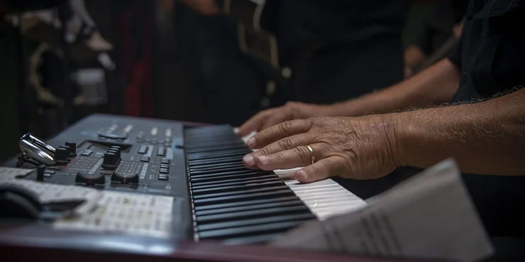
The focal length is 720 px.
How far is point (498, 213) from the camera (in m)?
0.80
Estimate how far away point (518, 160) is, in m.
0.69
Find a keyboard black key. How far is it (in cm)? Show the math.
Pixel: (255, 221)
Edge pixels: (197, 227), (313, 216)
Span in the image = √((313 - 197)² + (227 - 216)²) = 117 px
Actual span ≈ 9.4 cm
Distance = focal length × actual span / span in the image = 720 × 9.4 / 117 = 57.8 cm
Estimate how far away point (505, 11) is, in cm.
77.8
